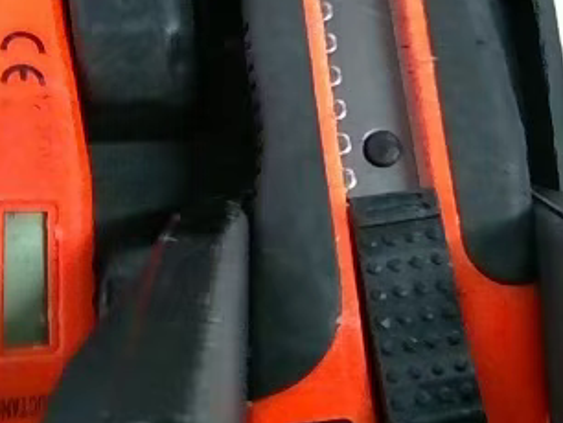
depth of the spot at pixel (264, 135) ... 9.1 centimeters
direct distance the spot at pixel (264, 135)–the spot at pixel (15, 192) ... 3.0 centimeters
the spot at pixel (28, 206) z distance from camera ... 8.8 centimeters
